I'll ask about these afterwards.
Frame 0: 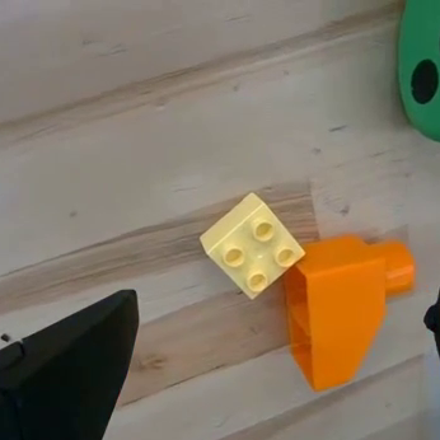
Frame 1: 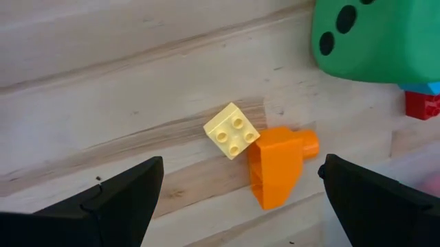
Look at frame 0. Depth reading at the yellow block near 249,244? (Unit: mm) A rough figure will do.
169 mm.
